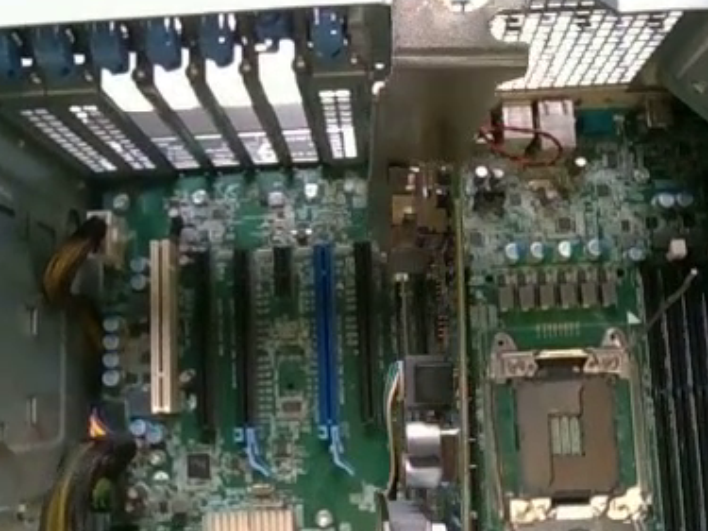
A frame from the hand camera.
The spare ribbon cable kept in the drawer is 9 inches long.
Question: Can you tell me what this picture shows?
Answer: It shows the inside of an open computer case, with green circuit boards, expansion slots, cables and a processor socket.

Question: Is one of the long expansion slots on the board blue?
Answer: Yes, one of the long slots is blue.

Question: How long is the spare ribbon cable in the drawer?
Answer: The spare ribbon cable is 9 inches long.

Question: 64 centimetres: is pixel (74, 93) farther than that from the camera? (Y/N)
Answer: N.

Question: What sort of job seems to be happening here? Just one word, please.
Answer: Repair

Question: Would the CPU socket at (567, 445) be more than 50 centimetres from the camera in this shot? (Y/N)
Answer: N.

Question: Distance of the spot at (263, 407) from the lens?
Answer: 37.0 centimetres.

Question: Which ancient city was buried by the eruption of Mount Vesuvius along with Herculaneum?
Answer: Pompeii

